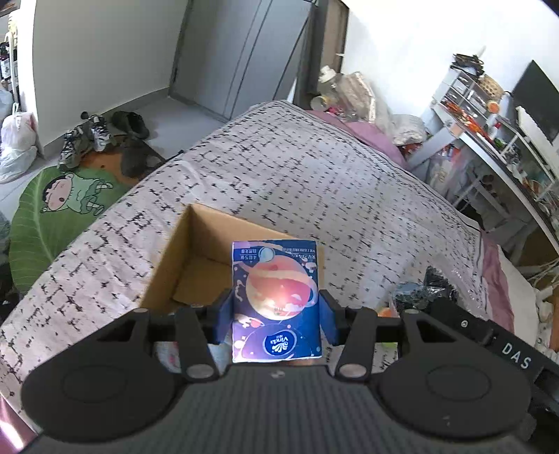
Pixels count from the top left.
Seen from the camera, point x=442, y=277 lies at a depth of 16.8 centimetres.
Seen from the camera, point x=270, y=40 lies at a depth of 100.9 centimetres.
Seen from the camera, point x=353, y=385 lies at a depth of 5.4 centimetres.
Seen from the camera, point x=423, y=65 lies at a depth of 80.7 centimetres.
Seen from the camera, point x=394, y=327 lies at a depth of 8.7 centimetres.
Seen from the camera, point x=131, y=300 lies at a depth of 25.5 centimetres.
